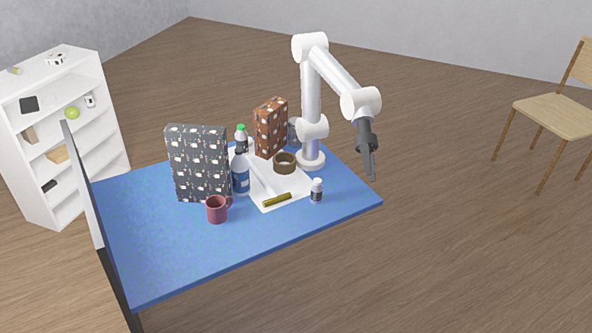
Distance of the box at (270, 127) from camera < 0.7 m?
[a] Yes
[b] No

b

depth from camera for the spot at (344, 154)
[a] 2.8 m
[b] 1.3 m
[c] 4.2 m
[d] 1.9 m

a

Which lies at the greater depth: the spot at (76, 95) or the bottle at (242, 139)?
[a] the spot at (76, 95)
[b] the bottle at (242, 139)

a

